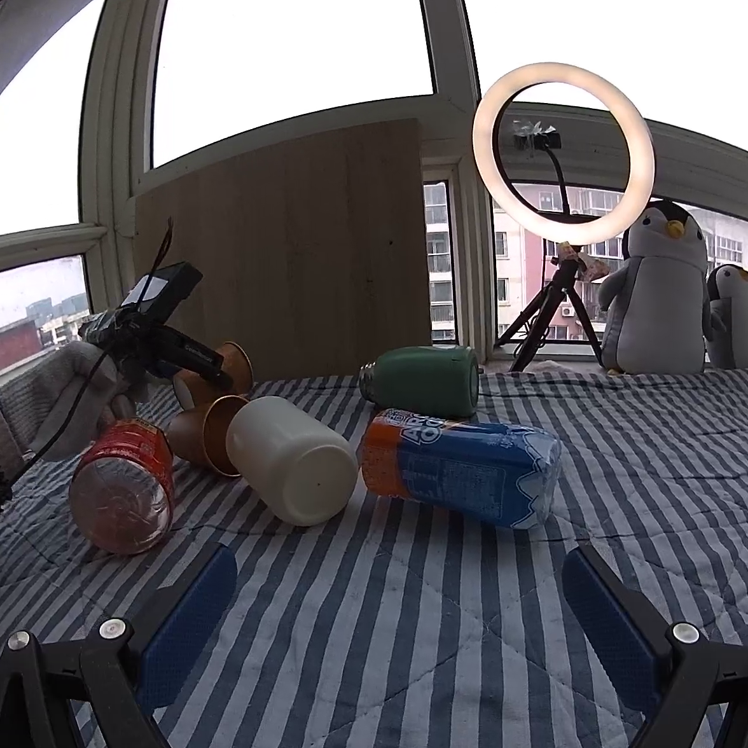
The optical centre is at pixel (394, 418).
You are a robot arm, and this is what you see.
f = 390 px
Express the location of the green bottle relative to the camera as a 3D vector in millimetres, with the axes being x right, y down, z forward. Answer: 29, -53, 399
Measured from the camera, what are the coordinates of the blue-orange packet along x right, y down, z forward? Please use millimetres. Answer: 57, 23, 221
